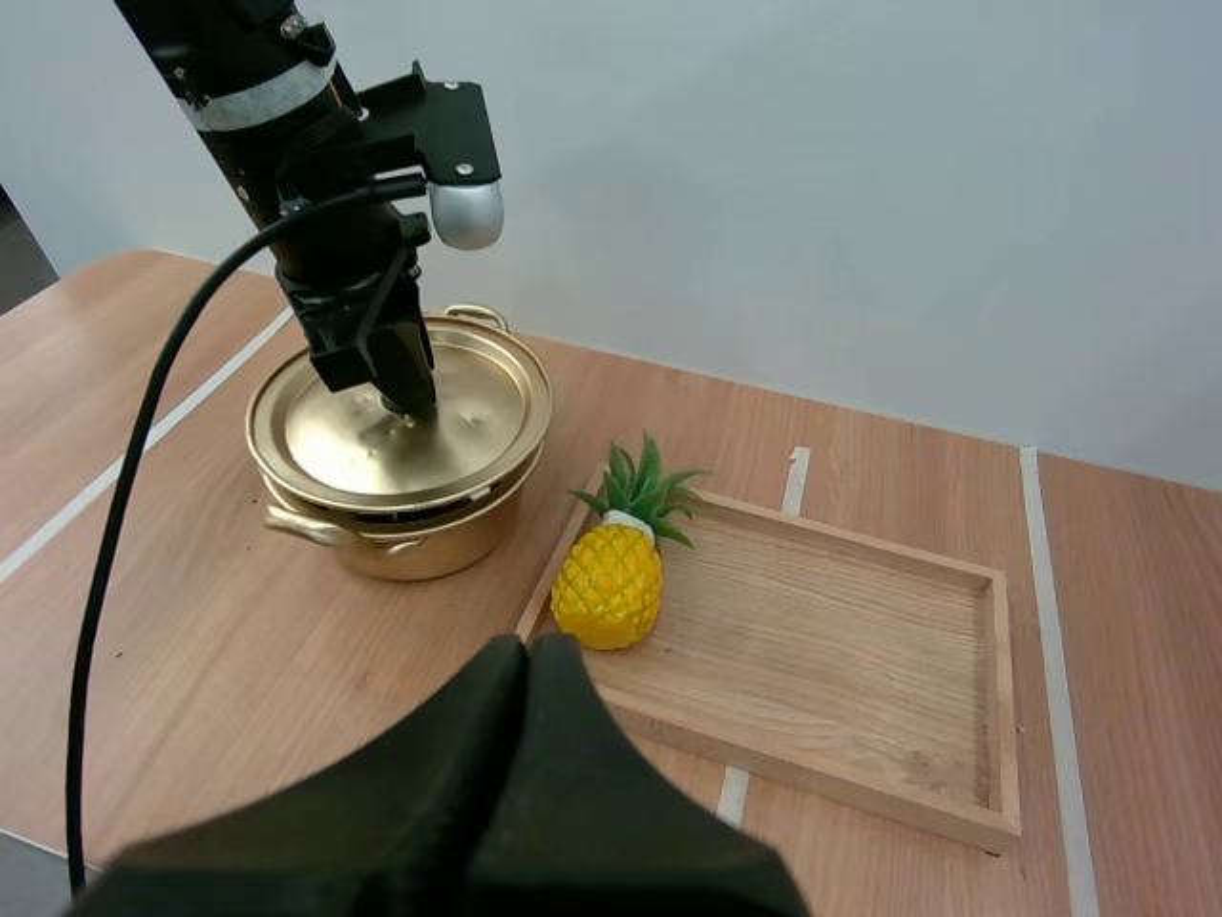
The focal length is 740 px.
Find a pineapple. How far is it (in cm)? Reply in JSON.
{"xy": [608, 583], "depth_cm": 37.4}
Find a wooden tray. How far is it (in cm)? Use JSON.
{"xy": [829, 660], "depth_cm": 41.2}
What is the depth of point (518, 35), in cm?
46.2
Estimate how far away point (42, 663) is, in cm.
40.0
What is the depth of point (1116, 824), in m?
0.362
